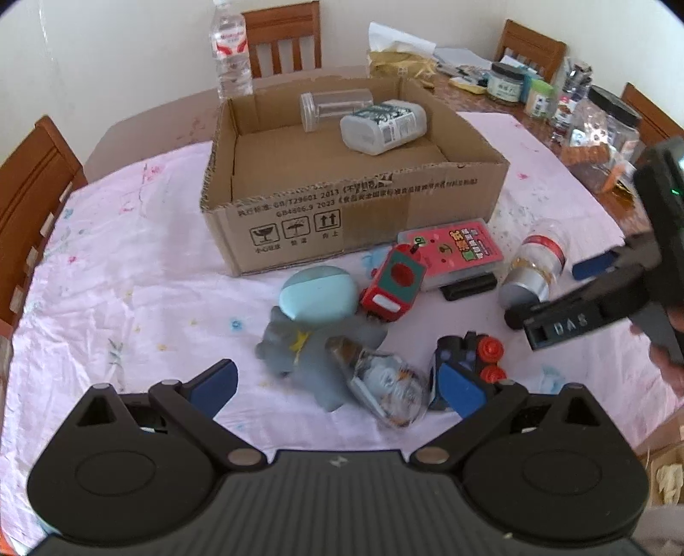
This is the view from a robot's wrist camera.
How far from the camera would you say the grey elephant toy @ (299, 351) is?
It's about 187 millimetres away.
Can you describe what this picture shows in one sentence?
A robot gripper reaches over a table with a pale patterned cloth, where small toys and containers lie in front of an open cardboard box, while another robotic gripper comes in from the right.
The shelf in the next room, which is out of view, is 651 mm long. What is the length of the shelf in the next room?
The shelf in the next room is 651 mm long.
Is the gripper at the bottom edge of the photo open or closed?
It is open.
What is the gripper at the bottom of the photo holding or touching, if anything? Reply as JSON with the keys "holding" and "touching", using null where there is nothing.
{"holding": null, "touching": null}
